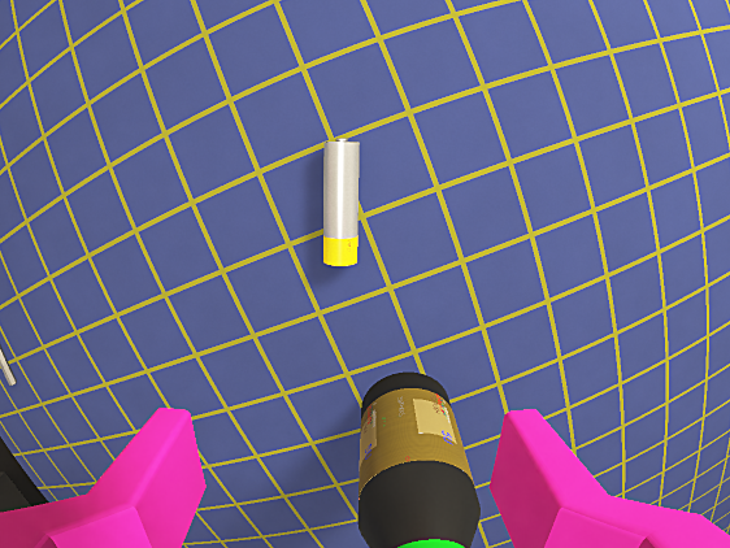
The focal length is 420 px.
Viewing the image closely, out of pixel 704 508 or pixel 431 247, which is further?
pixel 704 508

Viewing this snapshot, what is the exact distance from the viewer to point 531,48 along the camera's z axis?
15.7cm

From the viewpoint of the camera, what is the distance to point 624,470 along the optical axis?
0.226 meters

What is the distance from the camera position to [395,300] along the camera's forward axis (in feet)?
0.625

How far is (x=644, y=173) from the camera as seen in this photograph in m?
0.172

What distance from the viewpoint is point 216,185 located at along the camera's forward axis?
0.577ft

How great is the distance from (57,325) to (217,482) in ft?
0.436

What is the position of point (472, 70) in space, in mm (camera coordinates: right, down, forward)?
(46, -86, 161)

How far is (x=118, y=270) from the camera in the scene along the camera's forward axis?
18.8cm

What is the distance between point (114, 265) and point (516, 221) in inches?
7.63

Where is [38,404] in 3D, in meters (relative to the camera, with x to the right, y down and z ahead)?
(-0.218, 0.090, 0.216)

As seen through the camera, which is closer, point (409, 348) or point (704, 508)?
point (409, 348)

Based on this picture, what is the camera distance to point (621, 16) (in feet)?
0.490

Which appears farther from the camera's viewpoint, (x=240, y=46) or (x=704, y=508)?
(x=704, y=508)

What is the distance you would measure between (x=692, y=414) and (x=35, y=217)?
41.9 cm

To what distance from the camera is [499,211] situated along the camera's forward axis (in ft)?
0.585
